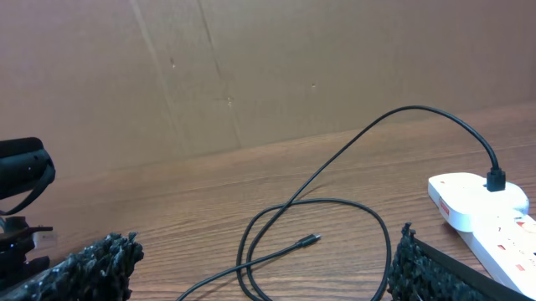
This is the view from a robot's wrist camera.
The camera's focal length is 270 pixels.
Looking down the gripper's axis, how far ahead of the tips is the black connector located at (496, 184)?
About 0.153 metres, forward only.
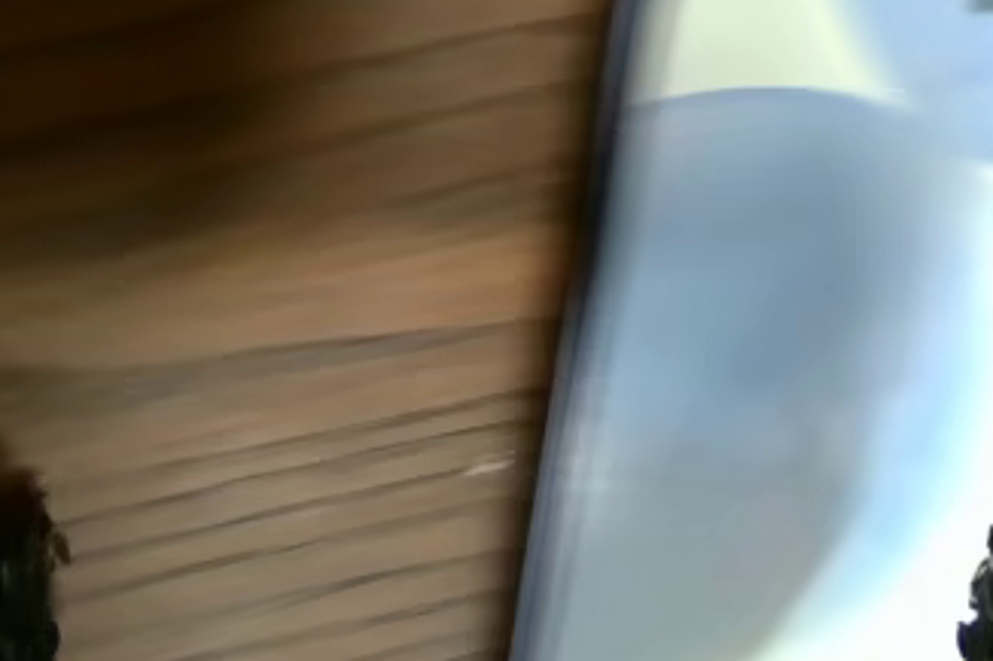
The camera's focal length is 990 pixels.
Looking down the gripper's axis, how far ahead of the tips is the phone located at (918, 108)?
About 0.027 metres, forward only.
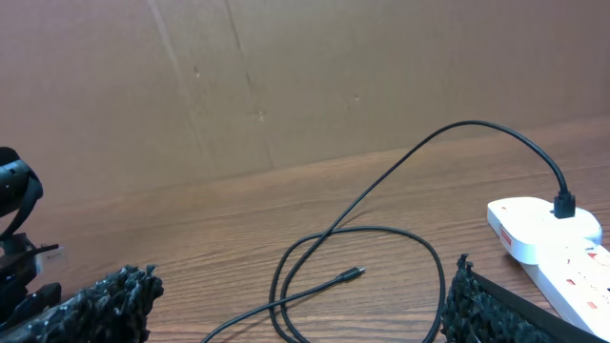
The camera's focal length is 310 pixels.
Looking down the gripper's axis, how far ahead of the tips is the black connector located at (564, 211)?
About 0.153 metres, forward only.
